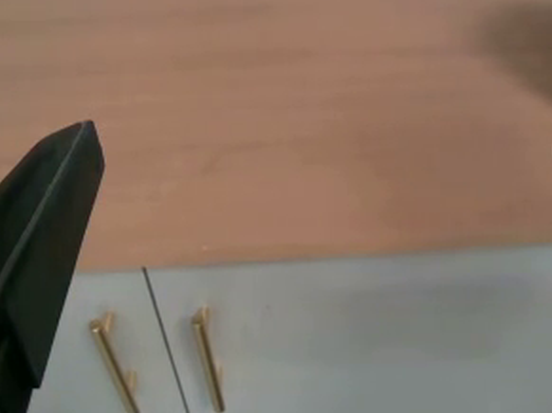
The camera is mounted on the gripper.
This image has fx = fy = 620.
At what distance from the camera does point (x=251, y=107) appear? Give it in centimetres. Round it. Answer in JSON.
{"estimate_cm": 52}

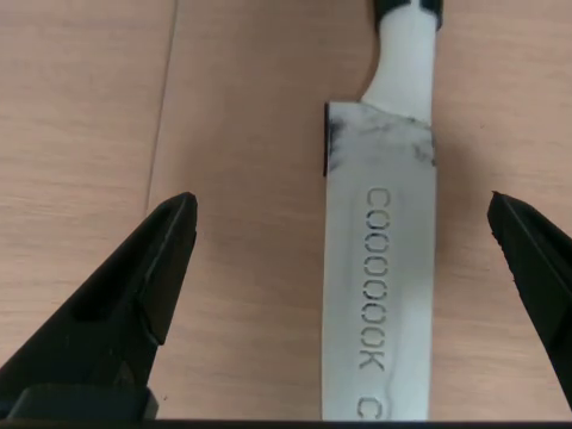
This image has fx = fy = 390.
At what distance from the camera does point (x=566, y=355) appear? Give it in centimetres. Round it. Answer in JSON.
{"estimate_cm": 8}

